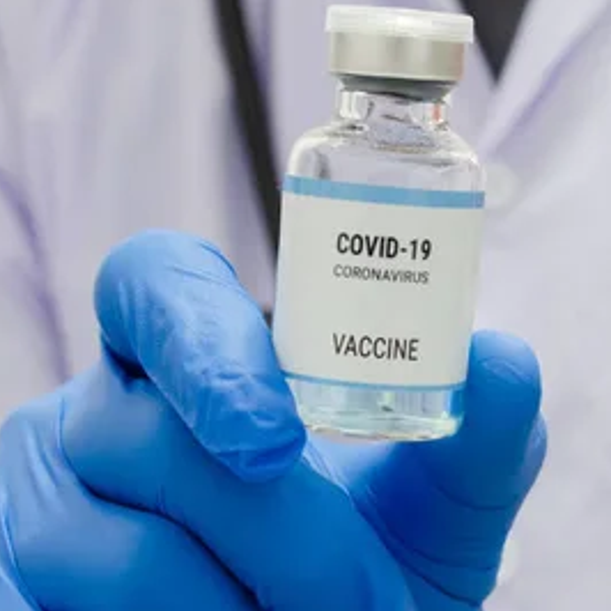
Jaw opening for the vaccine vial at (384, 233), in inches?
1.1 in.
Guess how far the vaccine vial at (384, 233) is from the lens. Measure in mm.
354 mm.
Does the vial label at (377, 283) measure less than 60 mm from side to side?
Yes.
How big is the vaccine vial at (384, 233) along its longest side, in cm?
6.2 cm.
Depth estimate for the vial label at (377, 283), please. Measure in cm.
35.5 cm.
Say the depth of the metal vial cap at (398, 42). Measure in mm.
351 mm.
